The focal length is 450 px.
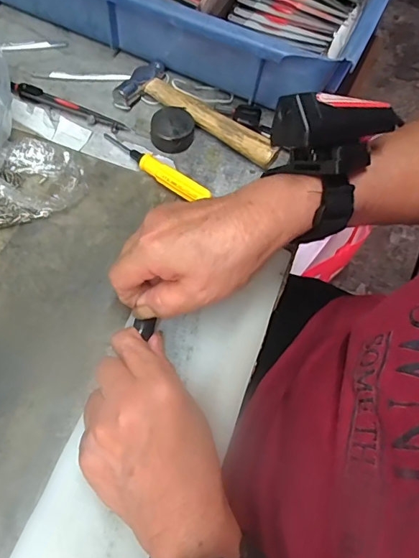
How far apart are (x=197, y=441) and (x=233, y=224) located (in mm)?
122

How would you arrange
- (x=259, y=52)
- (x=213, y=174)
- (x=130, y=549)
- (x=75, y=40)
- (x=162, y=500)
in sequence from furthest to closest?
(x=75, y=40) → (x=213, y=174) → (x=259, y=52) → (x=130, y=549) → (x=162, y=500)

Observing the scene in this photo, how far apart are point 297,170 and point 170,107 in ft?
0.572

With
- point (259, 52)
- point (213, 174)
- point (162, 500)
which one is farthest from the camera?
point (213, 174)

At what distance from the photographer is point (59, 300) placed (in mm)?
328

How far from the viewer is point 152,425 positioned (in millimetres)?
247

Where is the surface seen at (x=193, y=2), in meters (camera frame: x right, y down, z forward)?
(-0.017, -0.287, 0.446)

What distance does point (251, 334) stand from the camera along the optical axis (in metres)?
0.344

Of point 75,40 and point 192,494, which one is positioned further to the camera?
point 75,40

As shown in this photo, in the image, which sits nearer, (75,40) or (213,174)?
(213,174)

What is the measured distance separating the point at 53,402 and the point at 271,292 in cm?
17.6

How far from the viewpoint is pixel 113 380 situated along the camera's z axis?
265 mm

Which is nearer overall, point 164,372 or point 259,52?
point 164,372

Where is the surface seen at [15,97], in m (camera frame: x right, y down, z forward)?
(-0.185, -0.173, 0.399)

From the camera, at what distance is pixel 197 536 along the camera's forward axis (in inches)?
9.53

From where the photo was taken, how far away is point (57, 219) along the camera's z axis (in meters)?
0.356

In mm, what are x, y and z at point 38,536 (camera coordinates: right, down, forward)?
(-101, 149, 268)

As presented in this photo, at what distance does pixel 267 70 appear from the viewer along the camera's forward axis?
1.240 feet

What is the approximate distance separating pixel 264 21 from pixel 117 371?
1.285ft

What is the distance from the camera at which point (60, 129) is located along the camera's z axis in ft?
1.281

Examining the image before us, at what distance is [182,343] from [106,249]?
0.316 feet

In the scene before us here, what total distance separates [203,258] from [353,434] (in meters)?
0.119

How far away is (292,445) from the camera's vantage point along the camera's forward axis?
306mm
